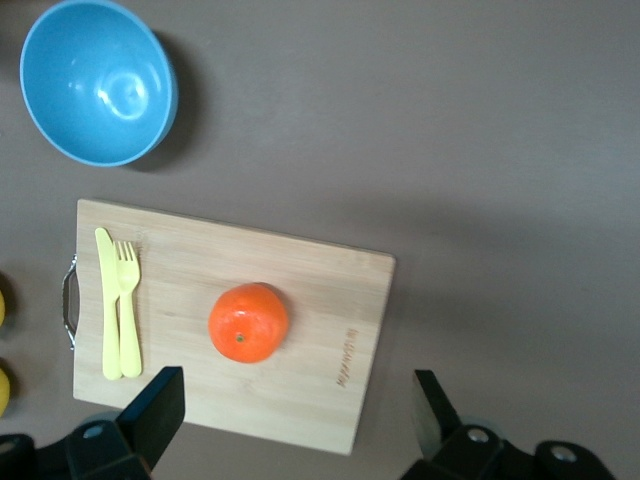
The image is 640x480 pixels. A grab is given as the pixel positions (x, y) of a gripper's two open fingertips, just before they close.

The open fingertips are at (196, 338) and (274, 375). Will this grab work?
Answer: No

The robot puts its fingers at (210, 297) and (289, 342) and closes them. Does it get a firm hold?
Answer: Yes

